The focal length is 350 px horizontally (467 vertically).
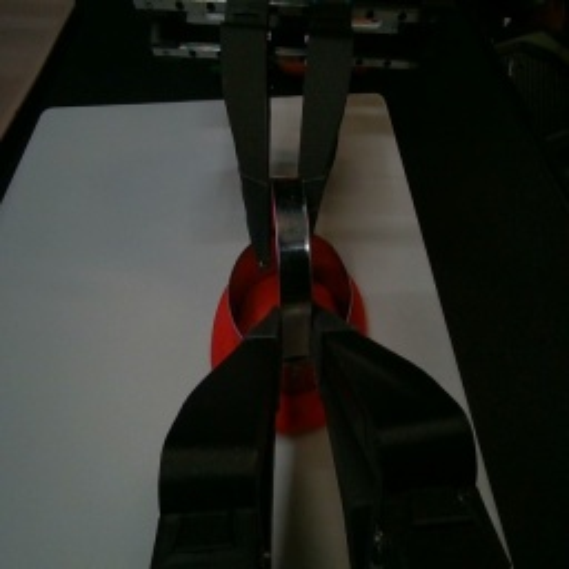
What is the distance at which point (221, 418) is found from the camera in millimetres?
81

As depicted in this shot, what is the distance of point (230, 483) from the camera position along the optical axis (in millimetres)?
70

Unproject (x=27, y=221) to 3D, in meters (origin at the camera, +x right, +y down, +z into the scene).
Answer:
(-0.137, -0.026, 0.182)

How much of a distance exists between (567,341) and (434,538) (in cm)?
12.8

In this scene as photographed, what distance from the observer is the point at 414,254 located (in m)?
0.167

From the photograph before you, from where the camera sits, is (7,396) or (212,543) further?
(7,396)

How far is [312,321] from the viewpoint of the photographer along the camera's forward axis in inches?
4.82

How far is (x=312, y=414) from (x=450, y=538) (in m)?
0.077

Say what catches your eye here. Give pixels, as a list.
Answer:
- cutter [287, 227]
- dough [223, 338]

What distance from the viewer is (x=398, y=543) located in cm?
6.5

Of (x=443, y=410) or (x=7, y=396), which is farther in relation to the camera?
(x=7, y=396)

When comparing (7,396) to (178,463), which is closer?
(178,463)

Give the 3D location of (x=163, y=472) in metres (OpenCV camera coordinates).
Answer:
(-0.025, 0.028, 0.070)

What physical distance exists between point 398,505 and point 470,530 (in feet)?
0.043

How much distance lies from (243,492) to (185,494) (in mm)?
12

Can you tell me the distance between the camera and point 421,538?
65 millimetres

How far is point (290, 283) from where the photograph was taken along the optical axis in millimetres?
124

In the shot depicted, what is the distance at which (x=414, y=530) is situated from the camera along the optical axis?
0.067 meters
